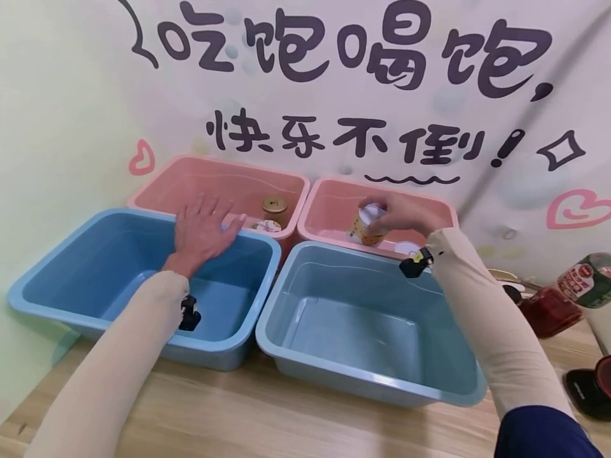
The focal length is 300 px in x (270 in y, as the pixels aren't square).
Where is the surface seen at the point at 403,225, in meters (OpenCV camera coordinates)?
(0.153, -0.005, 0.466)

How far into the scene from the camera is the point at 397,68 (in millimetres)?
489

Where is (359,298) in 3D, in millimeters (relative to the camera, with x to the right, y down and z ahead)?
(114, 162, 633)

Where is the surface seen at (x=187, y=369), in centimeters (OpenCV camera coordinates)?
(-20.3, 26.9, 54.1)

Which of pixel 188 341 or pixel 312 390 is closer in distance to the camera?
pixel 188 341

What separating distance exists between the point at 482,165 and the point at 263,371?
1.955 feet

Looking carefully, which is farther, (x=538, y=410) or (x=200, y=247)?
(x=200, y=247)

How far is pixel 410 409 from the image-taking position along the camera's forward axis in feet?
1.676

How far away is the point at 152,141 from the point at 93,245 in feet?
0.805

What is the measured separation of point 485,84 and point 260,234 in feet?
1.509

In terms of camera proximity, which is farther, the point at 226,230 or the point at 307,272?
the point at 307,272

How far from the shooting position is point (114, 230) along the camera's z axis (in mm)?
580

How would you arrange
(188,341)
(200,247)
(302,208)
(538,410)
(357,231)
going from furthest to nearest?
(302,208) > (357,231) > (200,247) > (188,341) > (538,410)

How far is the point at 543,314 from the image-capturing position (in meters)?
0.592

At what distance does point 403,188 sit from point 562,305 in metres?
0.402

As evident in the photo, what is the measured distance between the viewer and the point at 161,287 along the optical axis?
1.299 ft

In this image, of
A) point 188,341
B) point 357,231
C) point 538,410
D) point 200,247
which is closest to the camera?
point 538,410

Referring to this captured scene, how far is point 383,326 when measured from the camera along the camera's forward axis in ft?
2.052

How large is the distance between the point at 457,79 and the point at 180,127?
1.763 ft

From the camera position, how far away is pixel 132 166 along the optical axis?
0.591 metres

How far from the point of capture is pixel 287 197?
29.28 inches

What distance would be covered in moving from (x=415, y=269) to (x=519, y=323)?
0.493ft

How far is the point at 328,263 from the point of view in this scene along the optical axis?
574 mm
